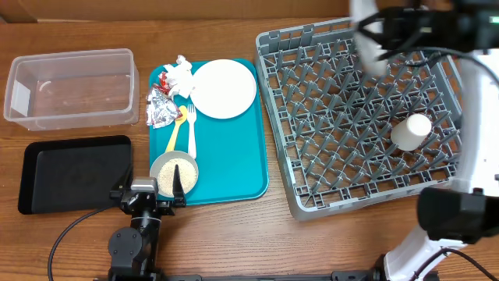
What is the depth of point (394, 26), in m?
0.555
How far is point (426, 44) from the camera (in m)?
0.556
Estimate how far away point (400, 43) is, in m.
0.576
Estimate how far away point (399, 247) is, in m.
0.641
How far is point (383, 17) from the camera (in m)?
0.596
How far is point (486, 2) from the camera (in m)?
0.478
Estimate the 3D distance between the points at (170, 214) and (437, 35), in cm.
57.7
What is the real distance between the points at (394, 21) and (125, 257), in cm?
57.1
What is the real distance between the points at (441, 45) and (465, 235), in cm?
28.0
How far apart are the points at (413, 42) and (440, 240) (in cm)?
30.8
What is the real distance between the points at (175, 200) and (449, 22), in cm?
56.1
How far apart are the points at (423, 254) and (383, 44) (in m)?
0.345
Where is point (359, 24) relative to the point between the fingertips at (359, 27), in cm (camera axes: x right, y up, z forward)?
-0.1, 0.3, -0.7
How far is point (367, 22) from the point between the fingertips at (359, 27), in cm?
2.5
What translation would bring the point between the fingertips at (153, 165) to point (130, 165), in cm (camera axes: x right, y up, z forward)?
-4.7, 0.2, -1.0
